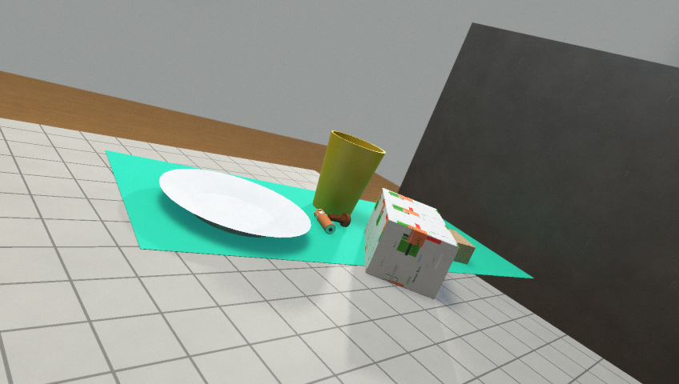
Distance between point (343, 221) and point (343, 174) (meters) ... 0.066
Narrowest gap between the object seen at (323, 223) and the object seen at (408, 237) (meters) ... 0.043
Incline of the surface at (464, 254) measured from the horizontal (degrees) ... 90
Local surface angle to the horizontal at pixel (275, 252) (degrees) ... 0
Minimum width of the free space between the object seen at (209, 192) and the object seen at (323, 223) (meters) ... 0.034
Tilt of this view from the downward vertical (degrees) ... 77
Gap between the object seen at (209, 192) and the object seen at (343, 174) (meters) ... 0.079
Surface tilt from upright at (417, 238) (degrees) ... 0
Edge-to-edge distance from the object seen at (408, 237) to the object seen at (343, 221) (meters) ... 0.025
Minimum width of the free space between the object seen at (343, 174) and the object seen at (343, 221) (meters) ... 0.017
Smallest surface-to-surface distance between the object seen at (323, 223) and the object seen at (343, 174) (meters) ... 0.030
